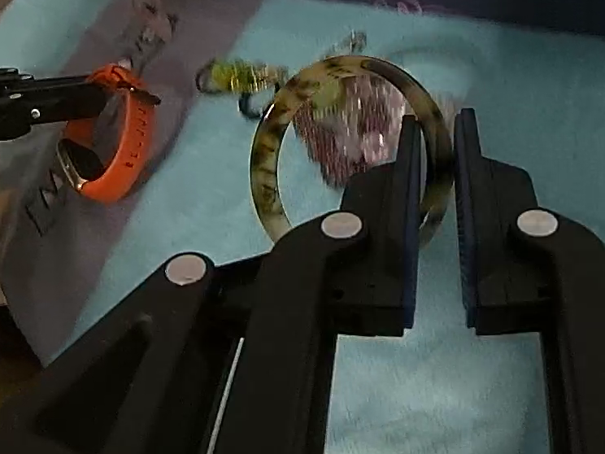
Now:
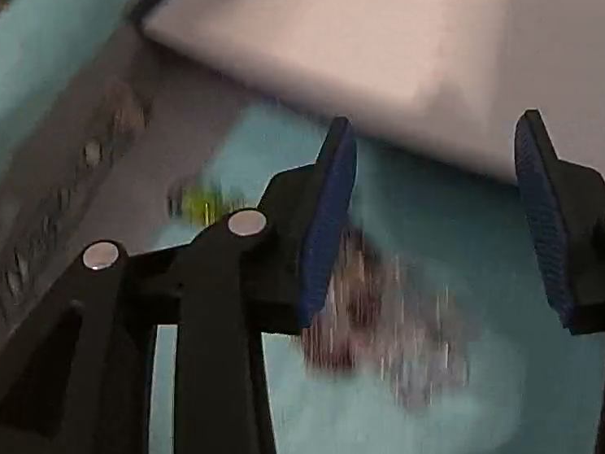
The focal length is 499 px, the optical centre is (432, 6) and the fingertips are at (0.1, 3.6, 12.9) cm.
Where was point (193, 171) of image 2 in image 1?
[218, 54]
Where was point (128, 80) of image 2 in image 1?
out of view
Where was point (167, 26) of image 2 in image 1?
out of view
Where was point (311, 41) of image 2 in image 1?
out of view
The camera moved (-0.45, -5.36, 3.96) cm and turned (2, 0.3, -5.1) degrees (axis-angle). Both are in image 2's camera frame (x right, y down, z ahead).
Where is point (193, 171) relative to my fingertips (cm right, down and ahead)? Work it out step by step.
In image 1: (218, 54)
Lens distortion: too large to triangulate
Depth: about 20.6 cm
Right of the camera: about -11.2 cm
Down from the camera: about 7.7 cm
Offset = (right, down, depth) - fingertips = (-11.2, 7.7, 20.6) - (0.1, 3.6, 12.9) = (-11.3, 4.1, 7.7) cm
Would the fingertips close on that exact spot? no
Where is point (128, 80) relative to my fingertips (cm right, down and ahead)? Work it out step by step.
In image 1: out of view, so can't triangulate
Depth: about 26.1 cm
Right of the camera: about -18.5 cm
Down from the camera: about 4.5 cm
Offset = (right, down, depth) - fingertips = (-18.5, 4.5, 26.1) - (0.1, 3.6, 12.9) = (-18.6, 0.9, 13.2) cm
Would the fingertips close on that exact spot? no
